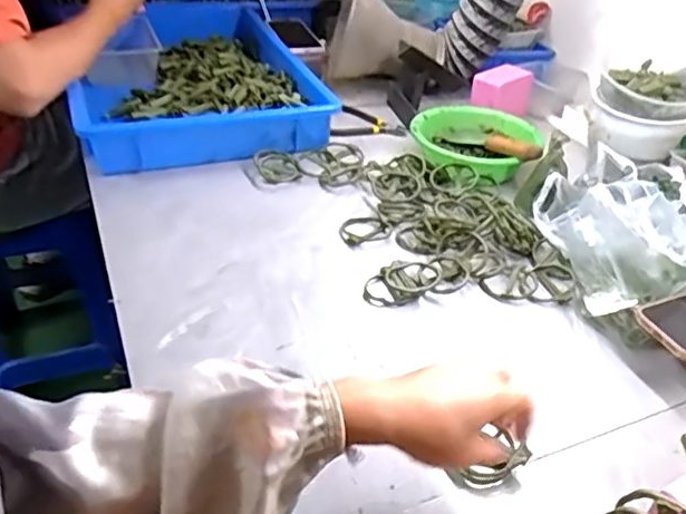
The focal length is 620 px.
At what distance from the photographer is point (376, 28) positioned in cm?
115.7

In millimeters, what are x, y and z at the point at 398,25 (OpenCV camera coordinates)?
(105, -418, 1165)

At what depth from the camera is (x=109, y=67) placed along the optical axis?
1203 millimetres

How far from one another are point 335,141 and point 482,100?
0.928ft

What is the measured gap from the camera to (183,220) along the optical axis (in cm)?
85.0

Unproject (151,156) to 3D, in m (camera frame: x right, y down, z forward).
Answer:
(-0.273, -0.142, 0.953)

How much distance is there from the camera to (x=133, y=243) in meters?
0.81

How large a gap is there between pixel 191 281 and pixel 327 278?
15.5 centimetres

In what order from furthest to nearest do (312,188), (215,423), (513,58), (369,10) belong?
(513,58) > (369,10) > (312,188) > (215,423)

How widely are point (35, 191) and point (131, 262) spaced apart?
22.74 inches

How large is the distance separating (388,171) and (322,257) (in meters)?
0.20

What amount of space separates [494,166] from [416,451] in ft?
2.02

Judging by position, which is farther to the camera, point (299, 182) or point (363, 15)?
point (363, 15)

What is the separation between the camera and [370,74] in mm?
1236

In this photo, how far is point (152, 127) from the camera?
915 millimetres

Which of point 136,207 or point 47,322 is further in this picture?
point 47,322

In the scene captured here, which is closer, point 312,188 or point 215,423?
point 215,423

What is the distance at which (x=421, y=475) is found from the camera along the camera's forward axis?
0.52 m

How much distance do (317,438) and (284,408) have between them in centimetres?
2.7

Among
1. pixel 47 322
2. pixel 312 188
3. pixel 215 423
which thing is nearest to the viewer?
pixel 215 423

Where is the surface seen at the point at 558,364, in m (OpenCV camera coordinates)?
(0.231, 0.115, 0.640)

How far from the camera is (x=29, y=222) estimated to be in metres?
1.29

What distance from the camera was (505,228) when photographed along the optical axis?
2.518ft
